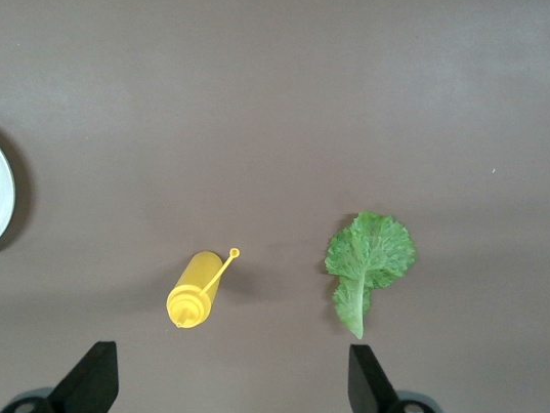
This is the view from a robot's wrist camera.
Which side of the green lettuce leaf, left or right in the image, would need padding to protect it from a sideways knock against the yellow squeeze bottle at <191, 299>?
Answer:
left
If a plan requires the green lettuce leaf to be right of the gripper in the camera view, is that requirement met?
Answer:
yes
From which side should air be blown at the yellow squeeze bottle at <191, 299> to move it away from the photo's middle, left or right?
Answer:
right
